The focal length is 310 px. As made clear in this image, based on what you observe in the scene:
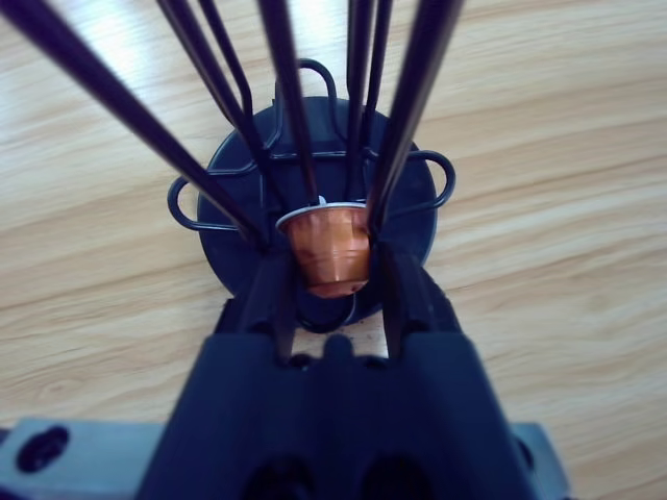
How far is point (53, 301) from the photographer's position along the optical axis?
0.15 metres

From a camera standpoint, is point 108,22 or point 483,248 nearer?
point 483,248

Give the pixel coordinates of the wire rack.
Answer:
[313,188]

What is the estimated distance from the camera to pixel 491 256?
14.6 centimetres

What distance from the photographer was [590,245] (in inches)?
5.75

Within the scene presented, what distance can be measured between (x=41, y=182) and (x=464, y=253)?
0.707 ft

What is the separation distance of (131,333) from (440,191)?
0.16 m

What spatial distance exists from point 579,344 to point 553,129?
10.5 centimetres

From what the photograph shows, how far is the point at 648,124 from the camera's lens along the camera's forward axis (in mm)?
154

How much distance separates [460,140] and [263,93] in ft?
0.34

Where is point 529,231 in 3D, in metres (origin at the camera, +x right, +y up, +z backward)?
(0.090, 0.015, -0.147)

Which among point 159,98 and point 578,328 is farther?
point 159,98

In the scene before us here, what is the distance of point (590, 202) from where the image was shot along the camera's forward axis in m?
0.15

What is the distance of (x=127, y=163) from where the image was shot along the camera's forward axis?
156 millimetres

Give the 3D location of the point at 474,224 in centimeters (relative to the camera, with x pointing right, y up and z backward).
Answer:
(6.4, 1.9, -14.8)

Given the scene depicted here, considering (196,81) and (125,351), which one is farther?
(196,81)

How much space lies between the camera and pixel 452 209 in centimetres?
14.9

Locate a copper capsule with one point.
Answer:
(328,250)

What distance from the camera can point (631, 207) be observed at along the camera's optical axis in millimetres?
148
